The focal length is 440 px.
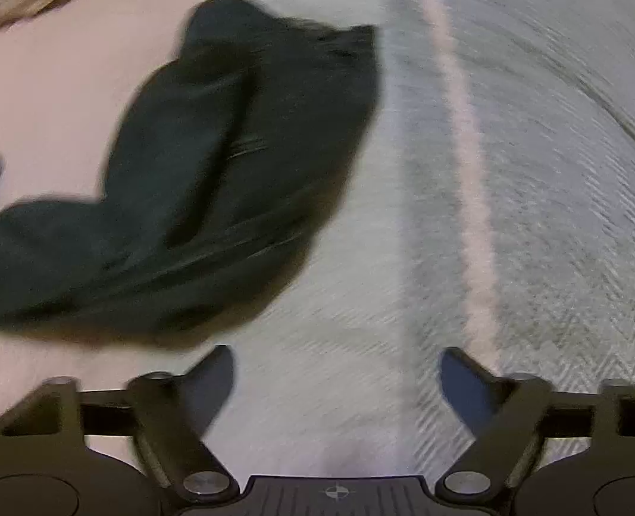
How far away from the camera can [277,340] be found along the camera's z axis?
12.49 inches

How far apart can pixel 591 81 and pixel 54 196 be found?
1.911 feet

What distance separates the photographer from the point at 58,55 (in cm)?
53.3

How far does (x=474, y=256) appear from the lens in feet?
1.053

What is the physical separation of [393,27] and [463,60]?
9.2 cm

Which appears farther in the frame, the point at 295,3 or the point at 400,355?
the point at 295,3

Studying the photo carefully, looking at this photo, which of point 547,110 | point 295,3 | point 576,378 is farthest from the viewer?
point 295,3

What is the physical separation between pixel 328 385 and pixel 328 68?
0.952 ft

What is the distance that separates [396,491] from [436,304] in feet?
0.870

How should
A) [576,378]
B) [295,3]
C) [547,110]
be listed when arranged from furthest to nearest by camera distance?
[295,3] → [547,110] → [576,378]

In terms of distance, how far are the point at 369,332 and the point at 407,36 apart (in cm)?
32.1

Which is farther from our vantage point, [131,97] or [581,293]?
[131,97]

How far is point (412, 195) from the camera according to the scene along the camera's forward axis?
34.8 cm

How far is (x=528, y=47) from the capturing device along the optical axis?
15.40 inches

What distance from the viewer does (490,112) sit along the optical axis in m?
0.369

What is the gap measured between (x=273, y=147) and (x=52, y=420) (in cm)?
30.6

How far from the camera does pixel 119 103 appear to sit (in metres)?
0.451

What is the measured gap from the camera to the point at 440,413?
0.915 feet

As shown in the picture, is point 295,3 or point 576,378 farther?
point 295,3

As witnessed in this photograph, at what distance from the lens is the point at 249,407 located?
0.302m

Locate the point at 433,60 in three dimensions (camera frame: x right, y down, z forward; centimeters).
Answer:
(11.8, -20.2, 40.6)

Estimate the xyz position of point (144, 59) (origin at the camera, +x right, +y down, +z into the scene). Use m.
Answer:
(-0.215, -0.244, 0.473)

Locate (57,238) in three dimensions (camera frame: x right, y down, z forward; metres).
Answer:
(-0.259, -0.018, 0.382)
